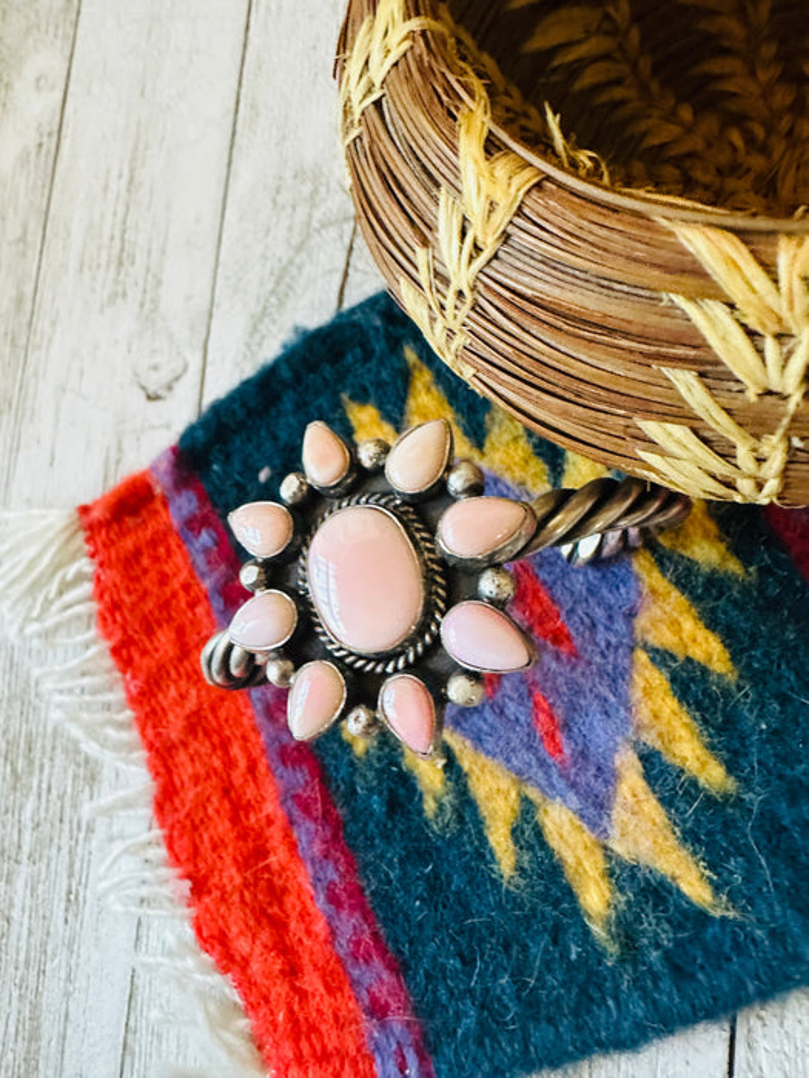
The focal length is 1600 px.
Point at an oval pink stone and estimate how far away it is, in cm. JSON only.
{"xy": [365, 579], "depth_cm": 24.5}
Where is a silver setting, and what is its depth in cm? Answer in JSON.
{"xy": [429, 582], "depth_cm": 24.4}
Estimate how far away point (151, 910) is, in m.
0.31
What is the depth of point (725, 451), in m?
0.21
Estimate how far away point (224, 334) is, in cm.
33.3
